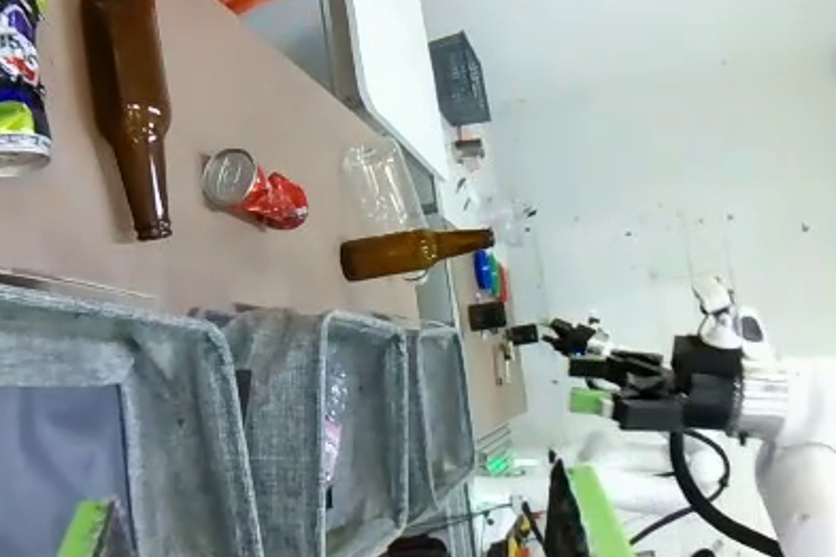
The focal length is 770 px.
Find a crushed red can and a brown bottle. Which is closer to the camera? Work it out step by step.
Crushed red can: pixel (239, 188), depth ≈ 66.2 cm
Brown bottle: pixel (130, 103), depth ≈ 51.3 cm
Comparison: 51.3 < 66.2
Closer to the camera: brown bottle
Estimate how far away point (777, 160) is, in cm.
323.8
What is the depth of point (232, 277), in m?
0.695
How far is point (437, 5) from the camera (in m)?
2.985
